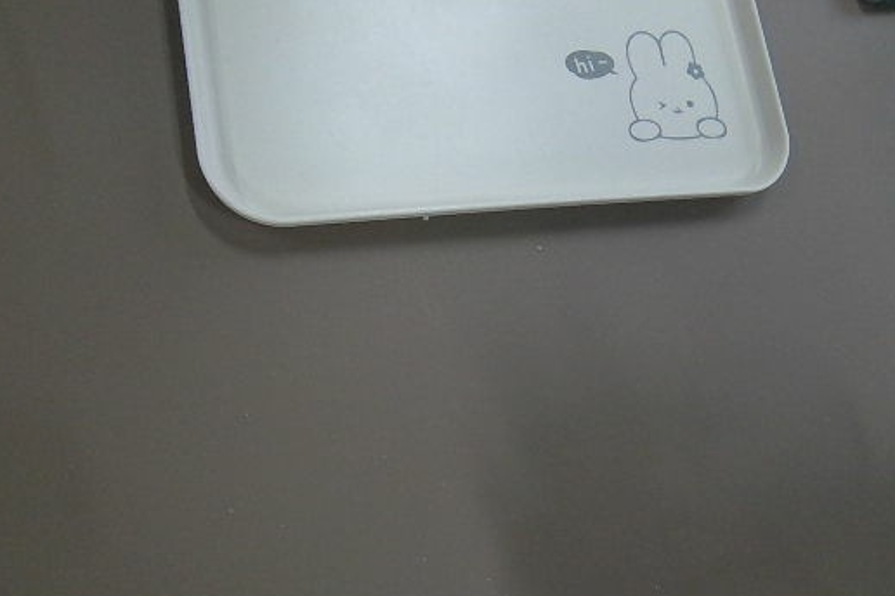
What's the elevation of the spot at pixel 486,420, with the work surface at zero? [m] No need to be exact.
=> about 0.00m
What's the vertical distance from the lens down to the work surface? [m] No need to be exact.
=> about 0.34m
